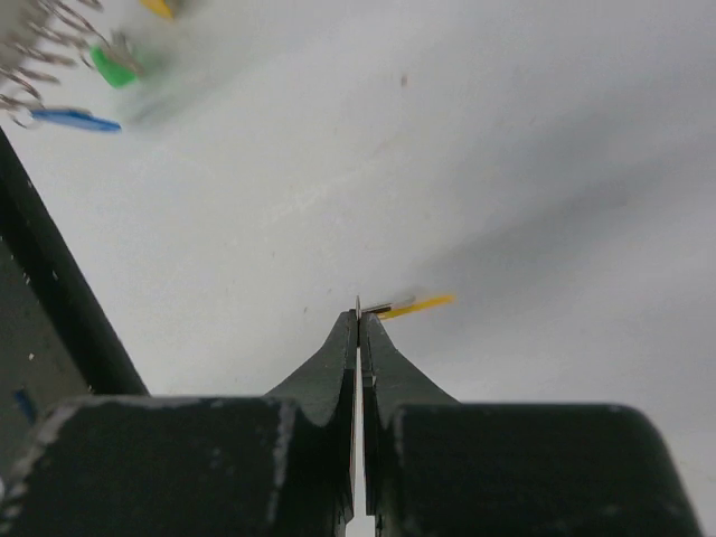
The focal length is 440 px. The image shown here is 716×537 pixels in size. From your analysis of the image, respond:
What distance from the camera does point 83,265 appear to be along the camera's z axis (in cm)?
30.6

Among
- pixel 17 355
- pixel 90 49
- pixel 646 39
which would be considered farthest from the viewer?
pixel 17 355

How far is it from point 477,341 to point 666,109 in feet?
0.547

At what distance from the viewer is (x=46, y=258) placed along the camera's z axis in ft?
1.039

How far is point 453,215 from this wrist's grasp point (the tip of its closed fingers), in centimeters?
13.5

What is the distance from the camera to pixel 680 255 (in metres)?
0.246

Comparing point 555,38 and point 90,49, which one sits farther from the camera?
point 90,49

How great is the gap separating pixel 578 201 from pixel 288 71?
189 mm

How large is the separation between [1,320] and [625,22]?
454 millimetres

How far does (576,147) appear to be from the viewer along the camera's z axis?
24.6cm

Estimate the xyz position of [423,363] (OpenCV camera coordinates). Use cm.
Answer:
(3.8, 5.8, 27.9)

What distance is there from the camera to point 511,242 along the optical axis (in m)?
0.259

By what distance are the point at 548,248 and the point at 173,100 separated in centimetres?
25.0

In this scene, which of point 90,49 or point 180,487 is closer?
point 180,487

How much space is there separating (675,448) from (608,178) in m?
0.169

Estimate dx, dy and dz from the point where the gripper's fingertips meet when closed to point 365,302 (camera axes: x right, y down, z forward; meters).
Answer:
(0.003, 0.003, 0.129)

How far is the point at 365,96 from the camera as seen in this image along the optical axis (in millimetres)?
259

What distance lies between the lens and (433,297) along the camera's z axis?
0.890 ft

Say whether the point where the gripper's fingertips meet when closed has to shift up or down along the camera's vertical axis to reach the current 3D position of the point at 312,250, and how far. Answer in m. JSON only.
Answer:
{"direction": "up", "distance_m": 0.030}

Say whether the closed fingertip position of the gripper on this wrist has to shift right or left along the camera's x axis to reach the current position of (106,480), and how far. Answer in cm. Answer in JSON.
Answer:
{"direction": "left", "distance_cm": 1.7}

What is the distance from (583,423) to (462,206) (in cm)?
23.7

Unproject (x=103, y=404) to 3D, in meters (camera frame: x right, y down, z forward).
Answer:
(-0.021, 0.011, 0.035)

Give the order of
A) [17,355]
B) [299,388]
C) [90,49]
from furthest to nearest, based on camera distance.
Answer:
[17,355] → [90,49] → [299,388]

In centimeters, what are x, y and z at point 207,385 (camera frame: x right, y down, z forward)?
(-10.9, 8.0, 30.6)

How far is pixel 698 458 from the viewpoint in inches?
10.30

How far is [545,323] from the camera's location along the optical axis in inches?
10.38

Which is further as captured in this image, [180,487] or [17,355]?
[17,355]
